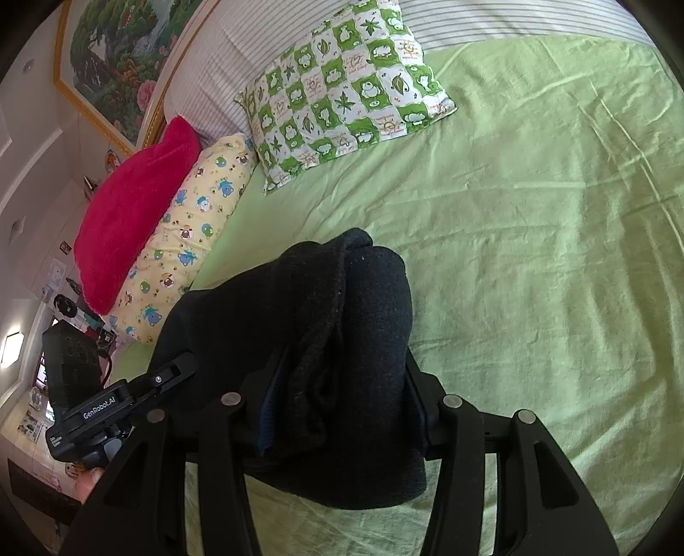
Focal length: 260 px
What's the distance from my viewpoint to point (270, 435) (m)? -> Point (270, 435) sits about 0.075 m away.
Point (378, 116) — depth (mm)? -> Looks like 280 mm.
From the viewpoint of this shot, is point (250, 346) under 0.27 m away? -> yes
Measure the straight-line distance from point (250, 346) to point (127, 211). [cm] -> They're about 48.4 cm apart.
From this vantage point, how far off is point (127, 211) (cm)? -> Looks like 39.0 cm.
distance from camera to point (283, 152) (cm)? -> About 37.8 cm.
